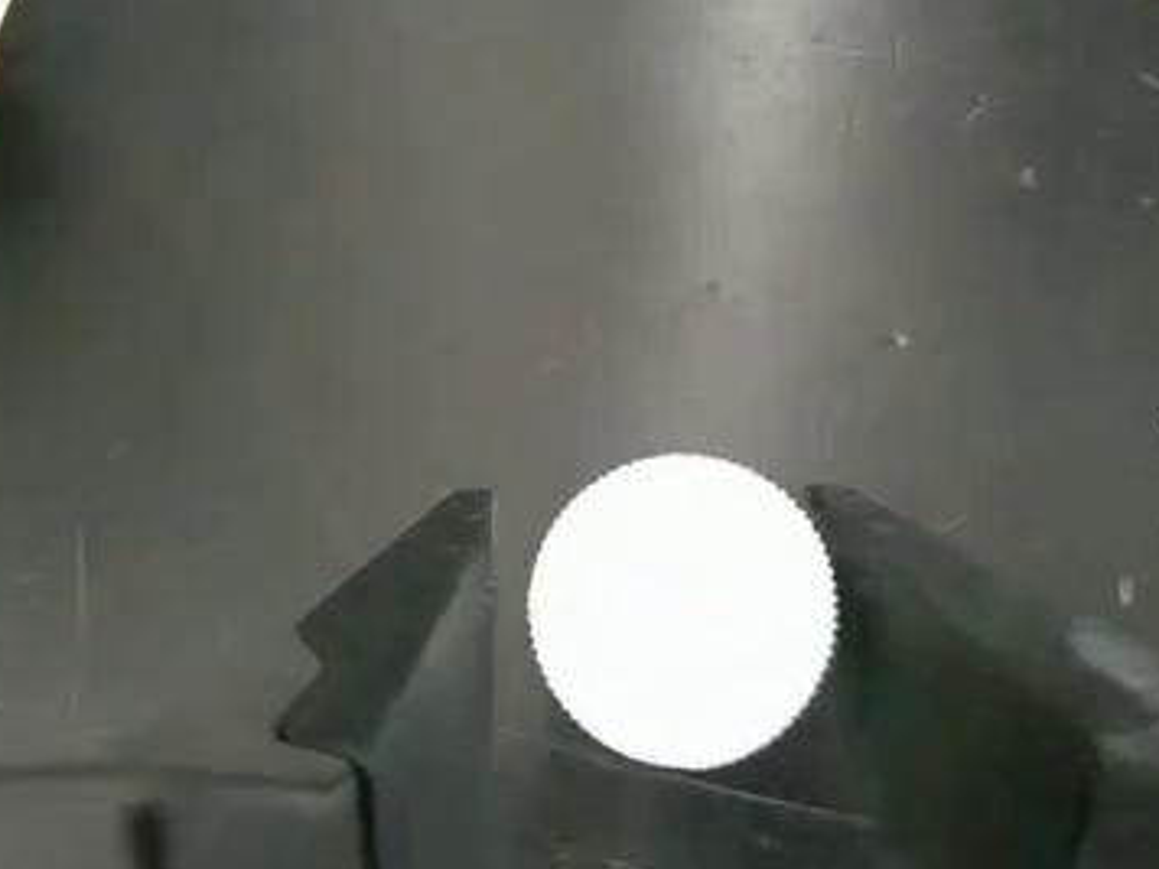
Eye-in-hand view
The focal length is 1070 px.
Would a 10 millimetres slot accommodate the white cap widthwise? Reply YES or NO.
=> NO
